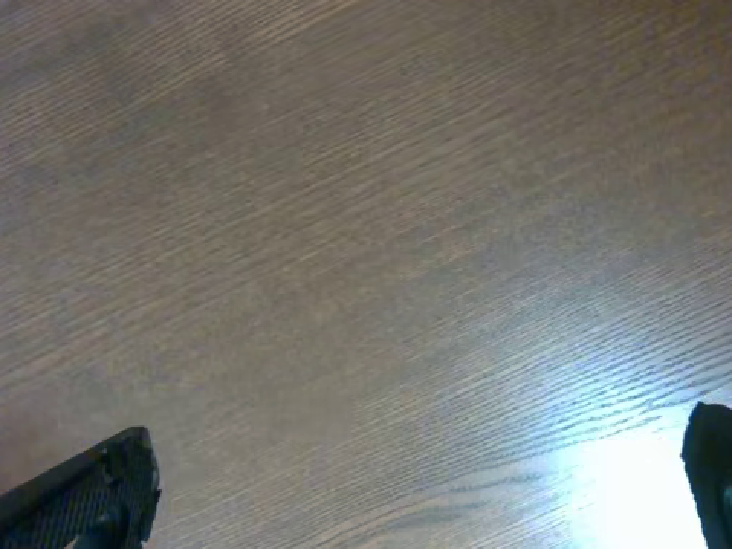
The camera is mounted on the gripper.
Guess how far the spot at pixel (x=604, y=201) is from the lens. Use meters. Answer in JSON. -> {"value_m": 0.259}
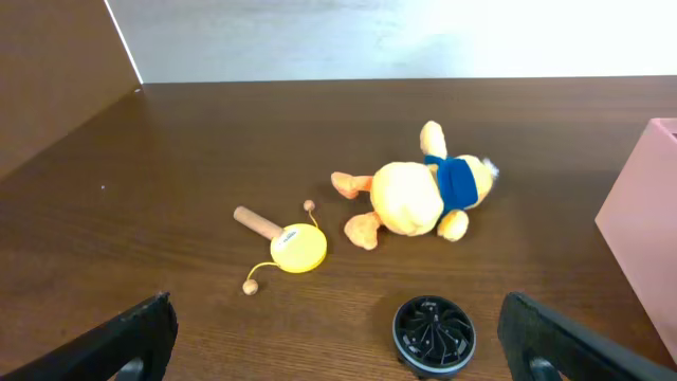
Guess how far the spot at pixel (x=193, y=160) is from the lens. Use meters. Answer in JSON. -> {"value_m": 0.452}
